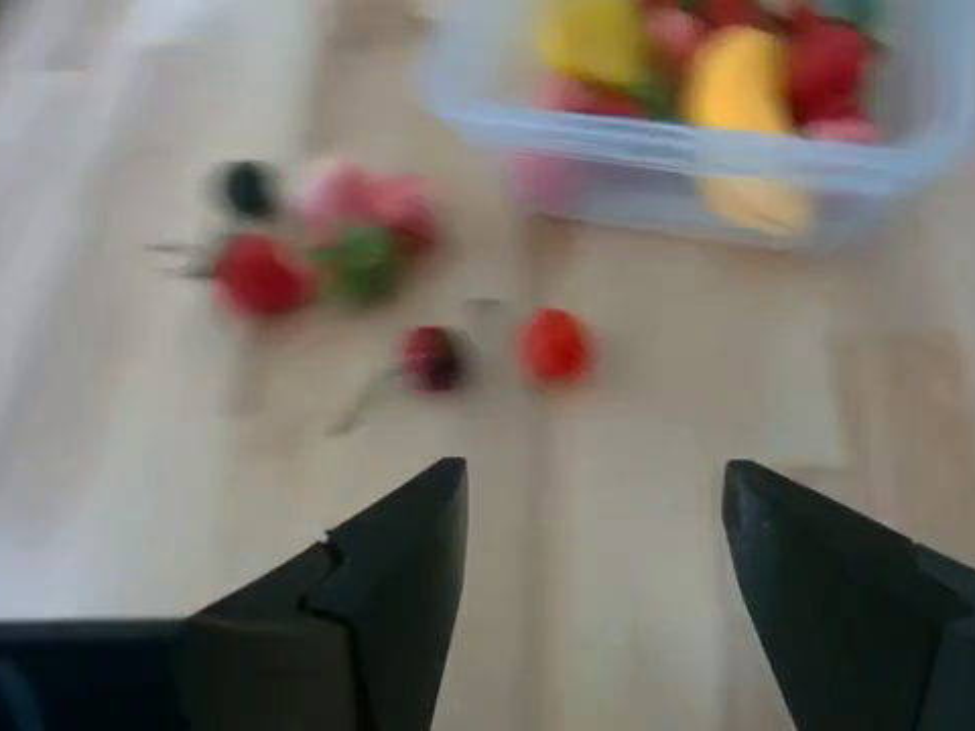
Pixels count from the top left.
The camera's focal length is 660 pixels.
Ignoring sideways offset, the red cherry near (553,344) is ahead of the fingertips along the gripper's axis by 11.3 cm.
